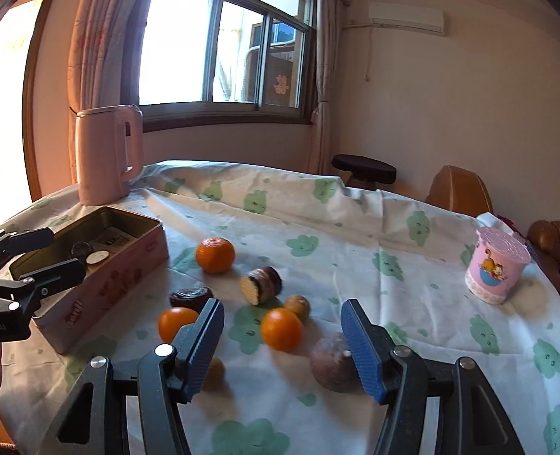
Please determine how far apart the dark wrinkled fruit at (192, 297) and point (322, 122) are. -> Around 2.313 m, point to point.
quick check: the purple round fruit at (333, 362) or the dark wrinkled fruit at (192, 297) closer to cam? -> Looks like the purple round fruit.
What's the range from the camera to point (106, 277)? -> 0.186 m from the camera.
How far is point (284, 164) to the purple round fruit at (333, 362)? -> Straight line: 2.119 m.
Which is closer: point (111, 337), point (93, 237)? -> Point (111, 337) is nearer the lens.
Depth to point (171, 162), please. -> Around 0.514 m.
What distance is point (322, 122) from the camera at? -> Point (322, 122) sits about 2.168 m away.
Which one is more distant from the lens: point (284, 164) or point (396, 269)? -> Point (284, 164) is more distant.
